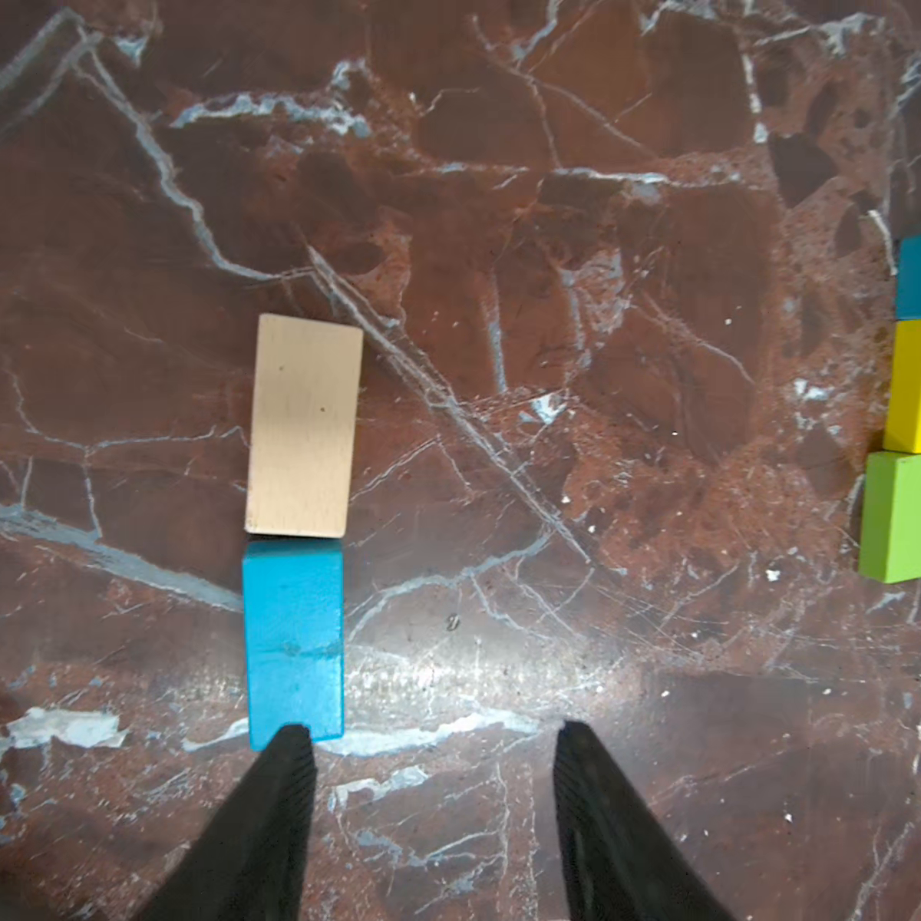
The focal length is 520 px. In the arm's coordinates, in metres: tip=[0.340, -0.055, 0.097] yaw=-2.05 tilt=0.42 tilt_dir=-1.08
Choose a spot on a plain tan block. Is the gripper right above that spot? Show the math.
Plain tan block: pixel (307, 372)
Where the gripper would land: (374, 584)
Offset right in the picture: about -0.020 m
Offset up in the picture: about 0.066 m
Picture right, in the arm's axes = (cos(yaw), sin(yaw)) = (cos(-2.05), sin(-2.05)) = (-0.461, -0.887)
Picture up, in the arm's axes = (-sin(yaw), cos(yaw)) = (0.887, -0.461)
Move = offset right * picture right + offset up * picture up = -0.020 * (-0.461, -0.887) + 0.066 * (0.887, -0.461) = (0.068, -0.013) m
Target = tip + move = (0.340, -0.055) + (0.068, -0.013) = (0.408, -0.068) m
Length of the move = sqrt(0.068^2 + (-0.013)^2) = 0.069 m
Lined up (within 0.02 m)? 0.069 >= 0.02, so no
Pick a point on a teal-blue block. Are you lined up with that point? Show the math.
Teal-blue block: pixel (292, 570)
Where the gripper would land: (374, 584)
Offset right in the picture: about -0.026 m
Offset up in the picture: about 0.011 m
Picture right, in the arm's axes = (cos(yaw), sin(yaw)) = (cos(-2.05), sin(-2.05)) = (-0.461, -0.887)
Picture up, in the arm's axes = (-sin(yaw), cos(yaw)) = (0.887, -0.461)
Move = offset right * picture right + offset up * picture up = -0.026 * (-0.461, -0.887) + 0.011 * (0.887, -0.461) = (0.022, 0.018) m
Target = tip + move = (0.340, -0.055) + (0.022, 0.018) = (0.362, -0.037) m
Length of the move = sqrt(0.022^2 + 0.018^2) = 0.028 m
Lined up (within 0.02 m)? 0.028 >= 0.02, so no
